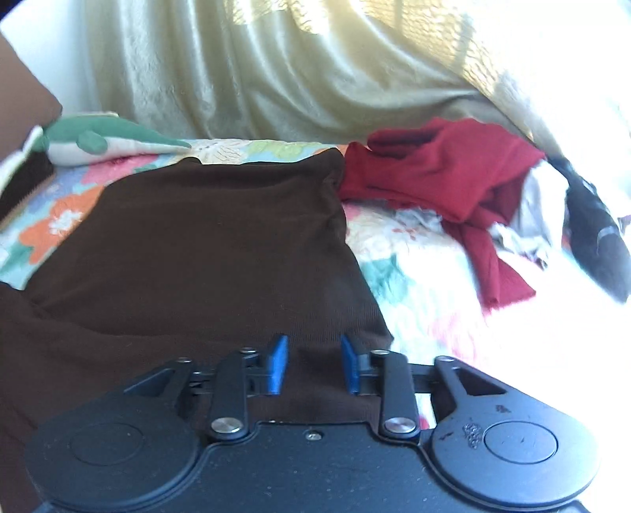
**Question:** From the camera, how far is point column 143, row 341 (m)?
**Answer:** 0.204 m.

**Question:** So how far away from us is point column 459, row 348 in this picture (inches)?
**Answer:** 8.4 in.

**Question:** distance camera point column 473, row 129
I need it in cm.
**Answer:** 31.7 cm.

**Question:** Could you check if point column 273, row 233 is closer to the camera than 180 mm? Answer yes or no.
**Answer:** No.

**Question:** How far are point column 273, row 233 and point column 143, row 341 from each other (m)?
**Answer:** 0.167 m.

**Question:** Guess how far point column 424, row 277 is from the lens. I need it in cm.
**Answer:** 27.0 cm.

